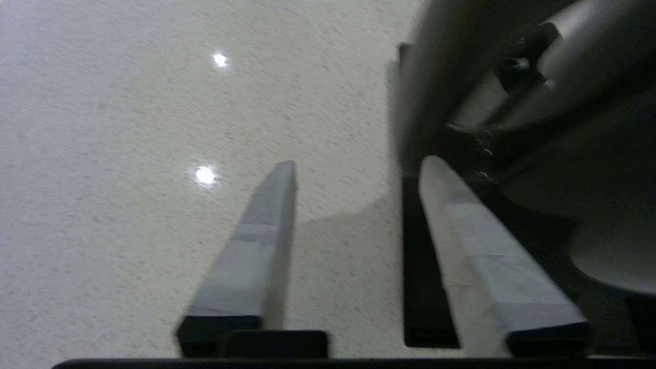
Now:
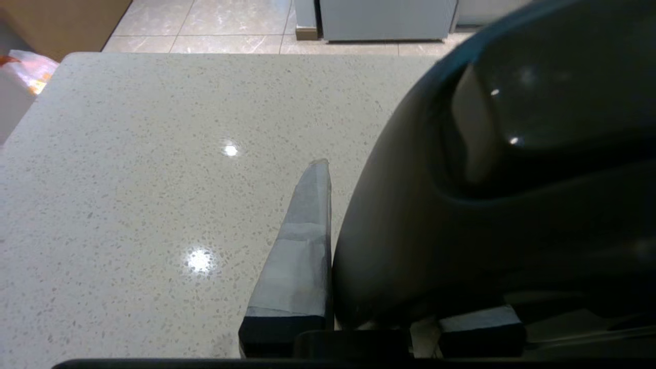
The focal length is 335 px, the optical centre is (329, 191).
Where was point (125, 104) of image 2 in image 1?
out of view
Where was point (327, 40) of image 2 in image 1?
out of view
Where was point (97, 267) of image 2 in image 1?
[123, 156]
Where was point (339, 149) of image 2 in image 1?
[353, 22]
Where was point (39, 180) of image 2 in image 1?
[40, 76]
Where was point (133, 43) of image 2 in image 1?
out of view
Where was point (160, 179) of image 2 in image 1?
[167, 66]
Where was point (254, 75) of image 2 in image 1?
out of view
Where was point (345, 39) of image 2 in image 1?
out of view
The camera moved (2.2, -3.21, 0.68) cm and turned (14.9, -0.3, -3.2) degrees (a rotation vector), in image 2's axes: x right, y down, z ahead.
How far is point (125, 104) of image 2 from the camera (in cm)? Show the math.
Match in image 1: out of view, so can't triangulate
Depth by eye ≈ 41.1 cm
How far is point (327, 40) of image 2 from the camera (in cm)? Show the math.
Match in image 1: out of view, so can't triangulate
Depth by eye ≈ 159.7 cm
